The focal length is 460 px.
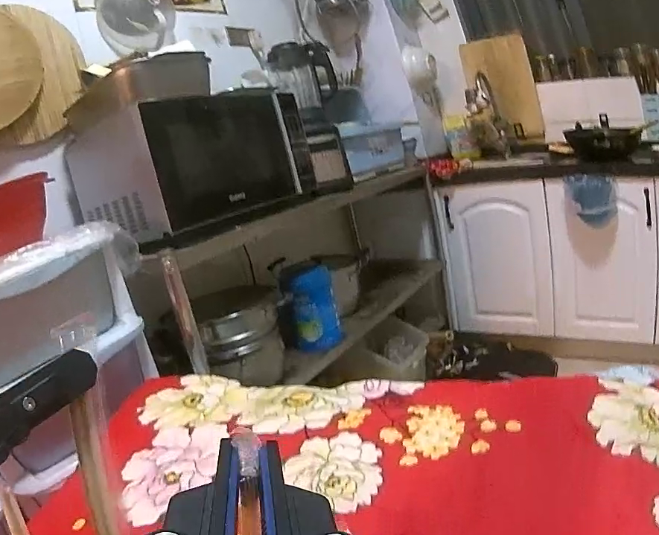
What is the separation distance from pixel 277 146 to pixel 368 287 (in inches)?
25.21

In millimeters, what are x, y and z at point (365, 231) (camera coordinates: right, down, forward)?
(147, -147, 1872)

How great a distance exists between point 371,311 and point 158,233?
699 millimetres

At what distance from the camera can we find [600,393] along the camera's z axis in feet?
1.412

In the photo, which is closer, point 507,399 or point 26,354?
point 507,399

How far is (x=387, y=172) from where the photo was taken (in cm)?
154.0

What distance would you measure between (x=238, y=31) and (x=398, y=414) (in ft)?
4.732

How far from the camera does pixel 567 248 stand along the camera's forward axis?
145.2 cm

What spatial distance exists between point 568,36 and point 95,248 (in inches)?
84.72

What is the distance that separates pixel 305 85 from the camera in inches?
46.57

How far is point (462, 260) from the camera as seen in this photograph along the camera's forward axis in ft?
5.582

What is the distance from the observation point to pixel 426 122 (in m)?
1.946

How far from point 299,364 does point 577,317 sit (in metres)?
1.099

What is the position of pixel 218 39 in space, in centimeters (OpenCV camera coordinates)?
(-33.3, -78.3, 137.6)

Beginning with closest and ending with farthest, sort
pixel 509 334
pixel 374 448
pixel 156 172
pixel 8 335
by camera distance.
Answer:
pixel 374 448, pixel 8 335, pixel 156 172, pixel 509 334

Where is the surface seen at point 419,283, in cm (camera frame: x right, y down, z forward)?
(30.2, 4.9, 151.5)

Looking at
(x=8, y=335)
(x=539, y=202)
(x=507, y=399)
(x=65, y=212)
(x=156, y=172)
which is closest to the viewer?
(x=507, y=399)

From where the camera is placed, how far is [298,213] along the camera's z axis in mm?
1047

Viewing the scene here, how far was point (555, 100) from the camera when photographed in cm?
176.5

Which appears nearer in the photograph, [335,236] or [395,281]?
[395,281]

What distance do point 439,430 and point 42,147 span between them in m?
1.002

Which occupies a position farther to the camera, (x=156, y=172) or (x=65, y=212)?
(x=65, y=212)

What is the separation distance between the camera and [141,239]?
825mm
